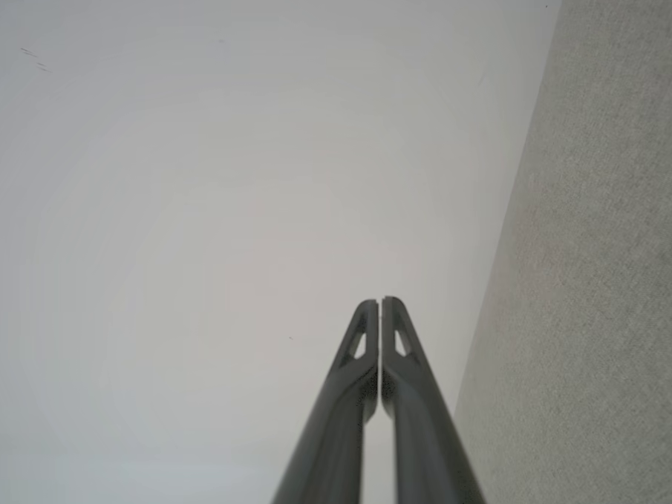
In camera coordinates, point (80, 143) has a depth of 51.9cm.
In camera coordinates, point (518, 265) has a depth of 34.5cm.
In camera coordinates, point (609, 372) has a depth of 19.6cm.
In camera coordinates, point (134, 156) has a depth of 52.4cm.
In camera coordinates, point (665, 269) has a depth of 15.6cm.
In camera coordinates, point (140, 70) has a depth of 48.0cm.
